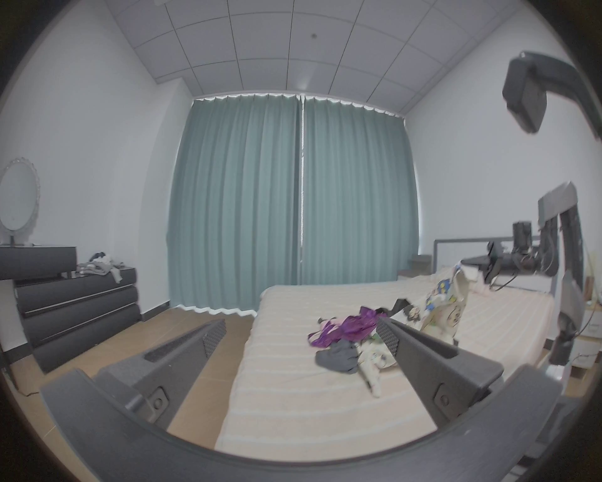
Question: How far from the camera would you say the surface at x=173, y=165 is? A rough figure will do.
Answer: 158 centimeters.

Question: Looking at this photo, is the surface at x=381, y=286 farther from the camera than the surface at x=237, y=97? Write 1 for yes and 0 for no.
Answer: 0

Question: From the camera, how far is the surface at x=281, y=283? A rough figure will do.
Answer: 177 centimeters.

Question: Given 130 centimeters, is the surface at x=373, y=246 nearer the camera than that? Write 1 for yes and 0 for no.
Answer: 0

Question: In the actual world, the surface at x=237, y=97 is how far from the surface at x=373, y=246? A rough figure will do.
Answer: 274 centimeters.

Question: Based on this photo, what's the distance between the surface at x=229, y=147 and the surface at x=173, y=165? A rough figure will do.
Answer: 74 centimeters.

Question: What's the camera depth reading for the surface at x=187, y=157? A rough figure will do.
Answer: 164 centimeters.

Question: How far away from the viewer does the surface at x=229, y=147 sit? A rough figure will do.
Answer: 171 centimeters.

